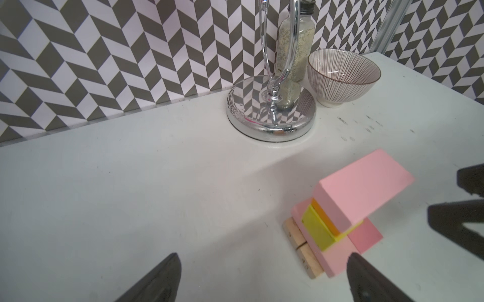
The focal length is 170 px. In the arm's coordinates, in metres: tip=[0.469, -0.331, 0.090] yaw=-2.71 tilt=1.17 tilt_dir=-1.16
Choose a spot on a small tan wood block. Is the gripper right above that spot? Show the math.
Small tan wood block: pixel (311, 265)
Going straight down, the gripper lands at: (256, 284)
Offset right in the picture ≈ 0.047 m
Offset up in the picture ≈ 0.011 m
Picture right, in the arm's axes = (cos(yaw), sin(yaw)) = (cos(-2.71), sin(-2.71)) = (-0.908, -0.418)
Picture up, in the arm's axes = (-sin(yaw), cos(yaw)) = (0.418, -0.908)
Move = offset right · picture right + offset up · picture up = 0.047 · (-0.908, -0.418) + 0.011 · (0.418, -0.908) = (-0.038, -0.030) m
Goal = tip + move = (0.469, -0.331) + (-0.038, -0.030) = (0.431, -0.361) m
Length of the move = √((-0.038)² + (-0.030)²) = 0.048 m
Lined up (within 0.02 m)? 0.048 ≥ 0.02, so no
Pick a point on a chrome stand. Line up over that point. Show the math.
Chrome stand: pixel (271, 106)
Going straight down, the gripper lands at: (256, 284)
Offset right in the picture ≈ 0.022 m
Offset up in the picture ≈ 0.225 m
Picture right, in the arm's axes = (cos(yaw), sin(yaw)) = (cos(-2.71), sin(-2.71)) = (-0.908, -0.418)
Picture up, in the arm's axes = (-sin(yaw), cos(yaw)) = (0.418, -0.908)
Move = offset right · picture right + offset up · picture up = 0.022 · (-0.908, -0.418) + 0.225 · (0.418, -0.908) = (0.074, -0.213) m
Goal = tip + move = (0.469, -0.331) + (0.074, -0.213) = (0.543, -0.544) m
Length of the move = √(0.074² + (-0.213)²) = 0.225 m
Lined up before the move (within 0.02 m)? 0.225 ≥ 0.02, so no
